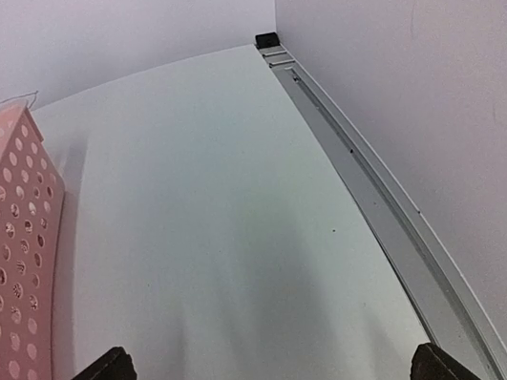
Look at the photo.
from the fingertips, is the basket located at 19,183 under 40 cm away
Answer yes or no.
yes
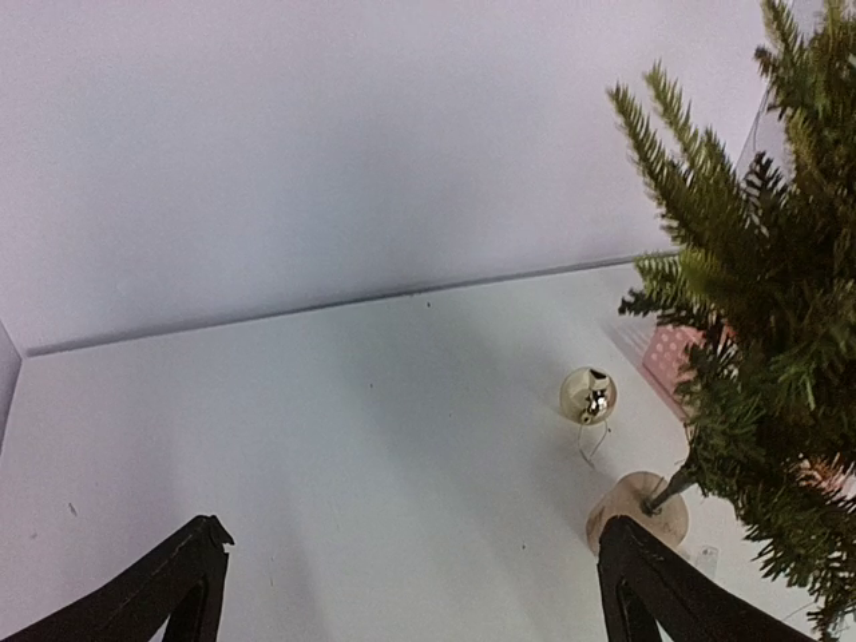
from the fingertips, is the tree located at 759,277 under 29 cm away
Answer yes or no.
yes
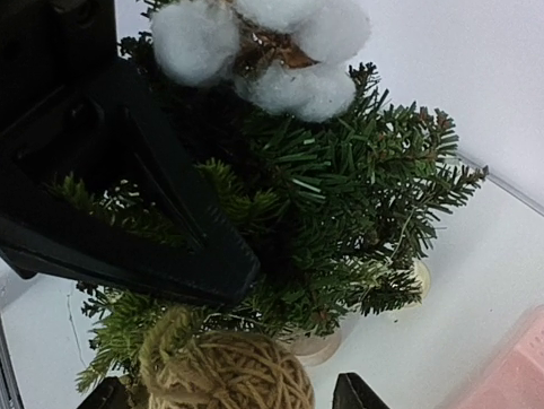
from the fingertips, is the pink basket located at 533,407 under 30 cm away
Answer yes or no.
no
